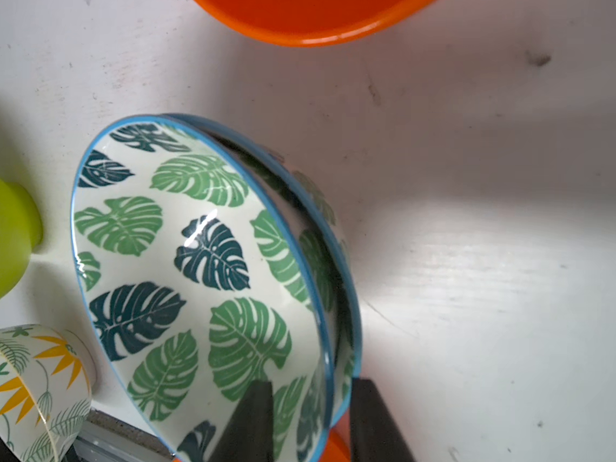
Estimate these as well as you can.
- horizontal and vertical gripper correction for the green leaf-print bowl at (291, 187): 0.2 inches to the left, then 1.8 inches up.
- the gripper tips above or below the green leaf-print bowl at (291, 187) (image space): Below.
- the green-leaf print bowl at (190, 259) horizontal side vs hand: Left.
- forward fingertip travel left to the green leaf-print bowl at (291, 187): 0.9 inches.
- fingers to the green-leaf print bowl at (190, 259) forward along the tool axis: 2.9 inches.
